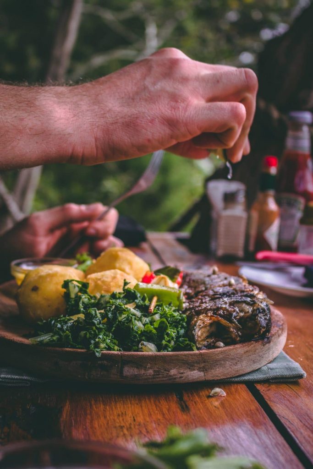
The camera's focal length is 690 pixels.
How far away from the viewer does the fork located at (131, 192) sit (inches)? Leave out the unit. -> 29.7
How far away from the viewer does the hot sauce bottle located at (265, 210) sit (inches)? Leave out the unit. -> 34.9
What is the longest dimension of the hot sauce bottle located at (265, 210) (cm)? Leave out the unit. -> 12.1
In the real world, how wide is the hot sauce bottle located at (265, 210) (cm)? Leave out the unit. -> 3.8
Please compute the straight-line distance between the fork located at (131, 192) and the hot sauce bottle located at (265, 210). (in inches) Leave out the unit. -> 8.4
